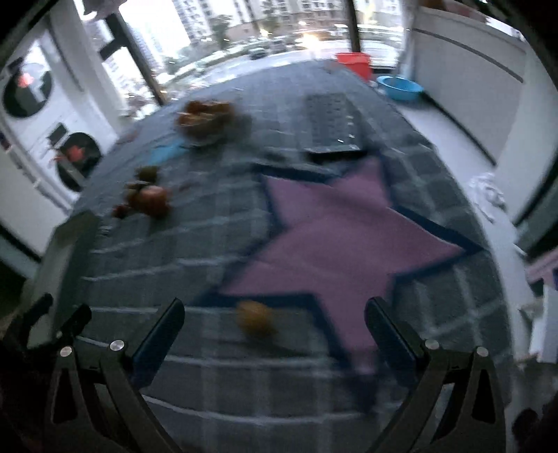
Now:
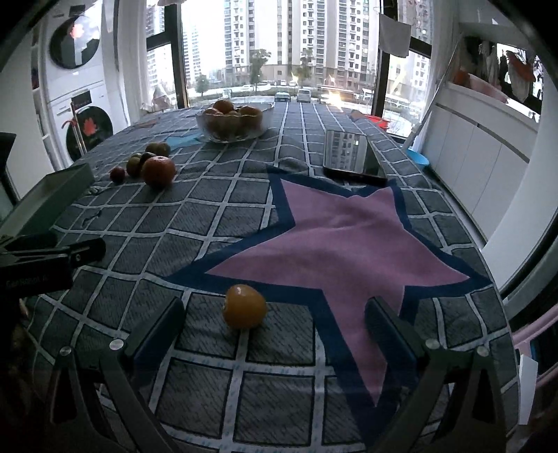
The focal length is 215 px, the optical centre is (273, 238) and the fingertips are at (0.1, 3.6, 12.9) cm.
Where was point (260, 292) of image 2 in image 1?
[266, 304]
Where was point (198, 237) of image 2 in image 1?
[206, 261]
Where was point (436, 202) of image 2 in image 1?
[424, 161]
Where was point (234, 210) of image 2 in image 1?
[231, 226]
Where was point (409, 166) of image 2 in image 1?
[394, 119]
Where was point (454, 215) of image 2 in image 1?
[443, 175]
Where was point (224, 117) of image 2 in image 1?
[197, 125]
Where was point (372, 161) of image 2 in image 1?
[354, 127]
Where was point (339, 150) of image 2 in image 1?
[319, 121]
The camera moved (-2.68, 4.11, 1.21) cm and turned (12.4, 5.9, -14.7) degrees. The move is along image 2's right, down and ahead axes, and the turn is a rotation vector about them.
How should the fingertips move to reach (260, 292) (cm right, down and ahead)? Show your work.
Match in image 1: (266, 304)
Lens distortion: small
Without the rotation = (266, 304) rotated by (-12.4, -5.9, 14.7) degrees = (217, 353)
Shift in y = 353 − 292 = 61 px
Pixels from centre = 353 − 238 = 115 px
Depth = (focal length × move down − pixels from centre × move ahead) / shift = (215 × 4.11 − 115 × 1.21) / 61 = (883.65 − 139.15) / 61 = 744.5 / 61 = 12.2 cm
Right of the camera = (x − centre x) × depth / focal length = (260 − 273) × 12.2 / 215 = -0.7 cm
Down from the camera = (y − centre y) × depth / focal length = (292 − 238) × 12.2 / 215 = 3.1 cm
From the fingertips = (right, down, depth) − fingertips = (-0.7, 3.1, 12.2) − (0.1, 3.6, 12.9) = (-0.8, -0.5, -0.7) cm
Between the fingers? yes
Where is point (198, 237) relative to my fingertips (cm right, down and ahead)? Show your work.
Match in image 1: (206, 261)
Lens distortion: small
Without the rotation = (206, 261) rotated by (-12.4, -5.9, 14.7) degrees = (167, 289)
Shift in y = 289 − 237 = 52 px
Pixels from centre = 289 − 238 = 51 px
Depth = (focal length × move down − pixels from centre × move ahead) / shift = (215 × 4.11 − 51 × 1.21) / 52 = (883.65 − 61.71) / 52 = 821.94 / 52 = 15.8 cm
Right of the camera ≈ -5.7 cm
Down from the camera ≈ -0.1 cm
From the fingertips = (right, down, depth) − fingertips = (-5.7, -0.1, 15.8) − (0.1, 3.6, 12.9) = (-5.8, -3.7, 2.9) cm
Between the fingers? no
